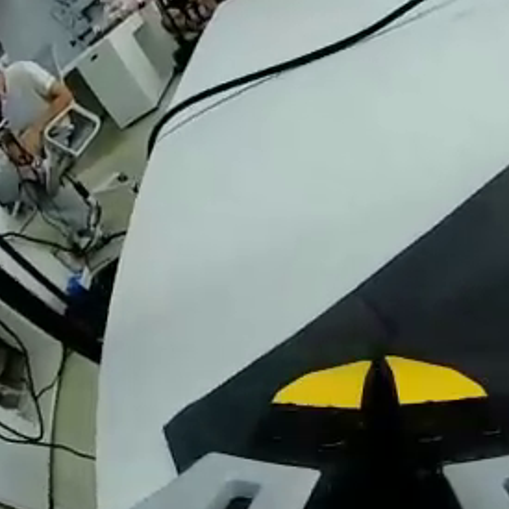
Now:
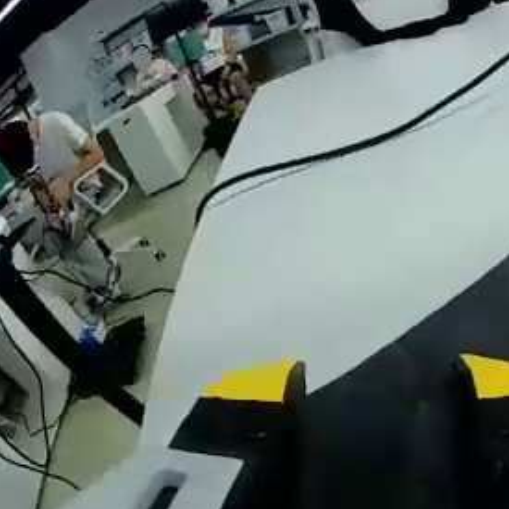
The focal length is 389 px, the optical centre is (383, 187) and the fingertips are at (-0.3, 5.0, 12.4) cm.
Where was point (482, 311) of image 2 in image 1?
[459, 252]
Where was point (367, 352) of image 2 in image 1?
[322, 305]
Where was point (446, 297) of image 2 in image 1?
[418, 233]
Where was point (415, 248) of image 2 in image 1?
[380, 170]
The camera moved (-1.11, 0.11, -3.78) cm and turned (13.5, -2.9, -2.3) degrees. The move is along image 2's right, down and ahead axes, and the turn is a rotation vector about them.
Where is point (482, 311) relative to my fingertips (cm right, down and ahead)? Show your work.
Same point in image 1: (459, 252)
Lens distortion: too large to triangulate
Depth ≈ 17.2 cm
Right of the camera ≈ 4.6 cm
Down from the camera ≈ 5.8 cm
Offset = (right, down, depth) - fingertips = (4.6, 5.8, 17.2) - (-0.3, 5.0, 12.4) = (4.9, 0.8, 4.8) cm
Between the fingers? no
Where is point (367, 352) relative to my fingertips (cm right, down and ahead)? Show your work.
Same point in image 1: (322, 305)
Lens distortion: too large to triangulate
Depth ≈ 17.3 cm
Right of the camera ≈ -0.8 cm
Down from the camera ≈ 7.9 cm
Offset = (right, down, depth) - fingertips = (-0.8, 7.9, 17.3) - (-0.3, 5.0, 12.4) = (-0.5, 2.9, 4.9) cm
Between the fingers? no
